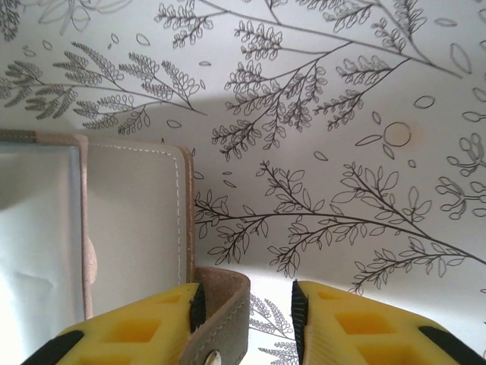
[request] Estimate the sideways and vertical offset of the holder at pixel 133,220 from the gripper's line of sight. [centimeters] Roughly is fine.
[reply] left by 5 cm, up by 0 cm
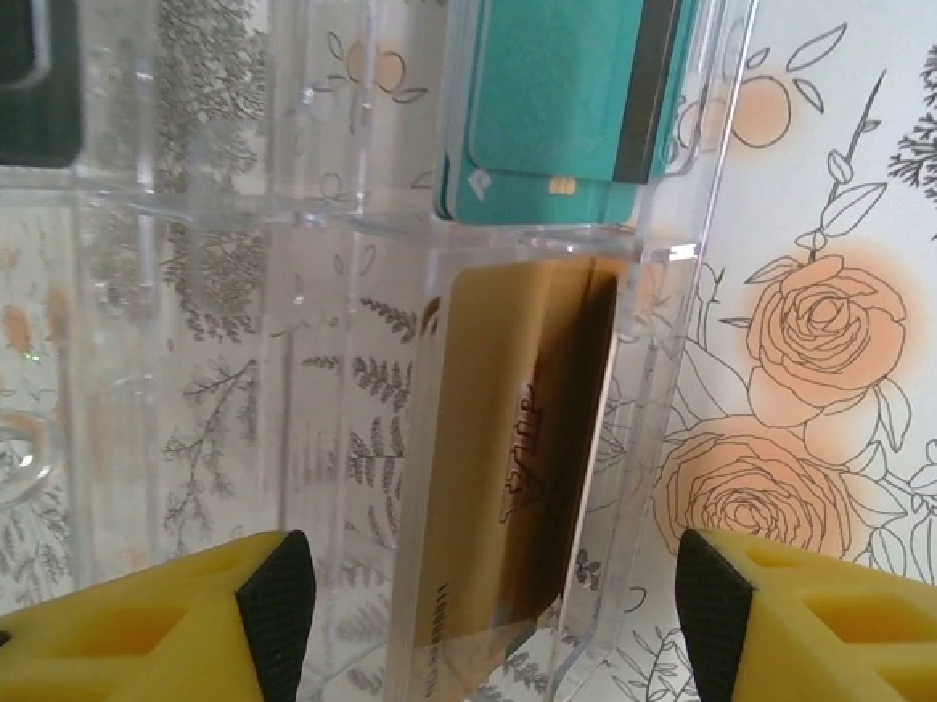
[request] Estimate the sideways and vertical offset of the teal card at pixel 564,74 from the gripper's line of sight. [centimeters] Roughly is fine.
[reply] right by 1 cm, up by 7 cm
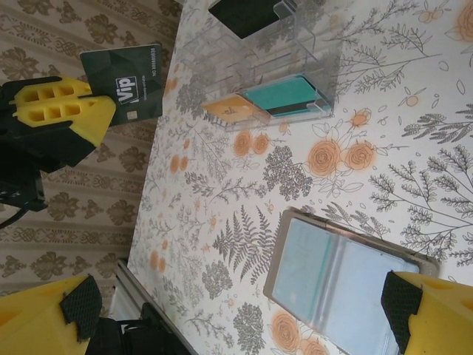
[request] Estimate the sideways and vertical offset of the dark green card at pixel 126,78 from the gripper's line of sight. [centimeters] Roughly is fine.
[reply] left by 9 cm, up by 5 cm
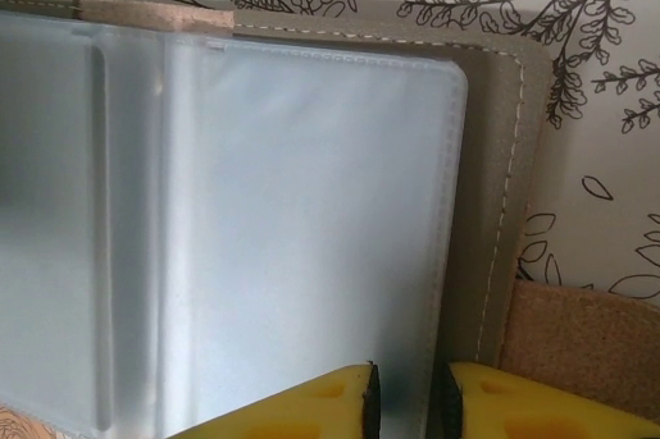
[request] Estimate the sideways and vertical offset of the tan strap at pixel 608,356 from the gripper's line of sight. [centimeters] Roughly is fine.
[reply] right by 3 cm, up by 1 cm
